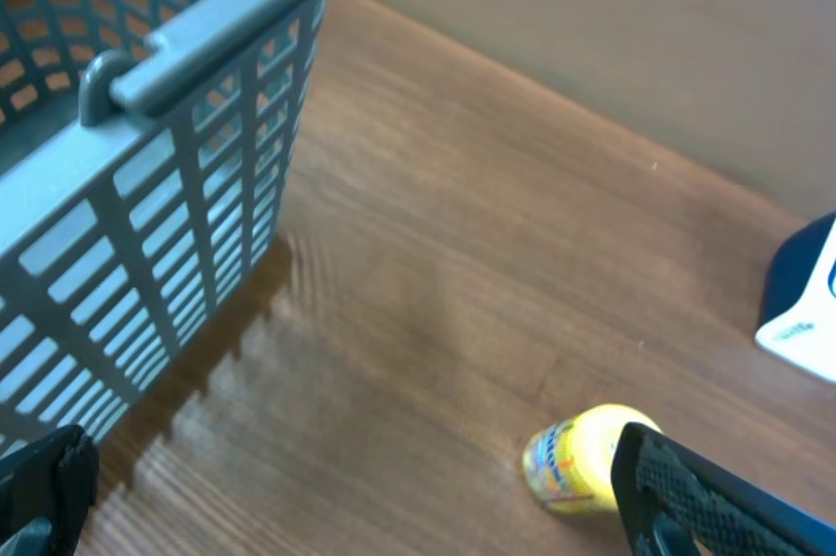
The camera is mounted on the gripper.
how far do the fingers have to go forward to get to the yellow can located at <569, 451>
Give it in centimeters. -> around 15.7 cm
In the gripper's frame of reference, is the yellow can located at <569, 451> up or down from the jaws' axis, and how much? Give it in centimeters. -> 15.9 cm down
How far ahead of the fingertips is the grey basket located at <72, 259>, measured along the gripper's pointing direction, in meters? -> around 0.080 m
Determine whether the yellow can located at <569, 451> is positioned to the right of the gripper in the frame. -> yes
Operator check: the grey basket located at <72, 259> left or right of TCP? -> left
